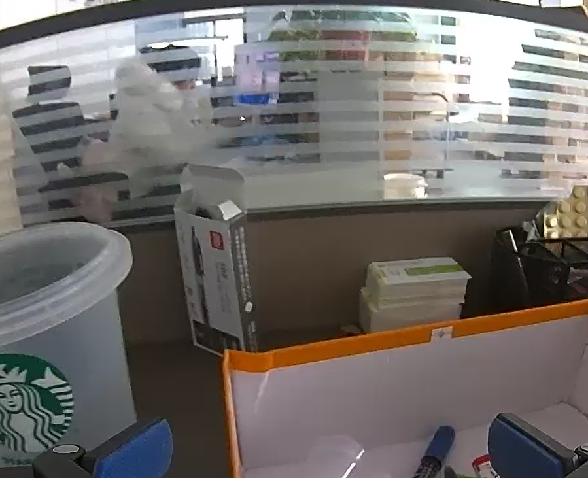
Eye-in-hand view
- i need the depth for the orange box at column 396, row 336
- around 299 millimetres
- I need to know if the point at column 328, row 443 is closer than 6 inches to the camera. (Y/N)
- N
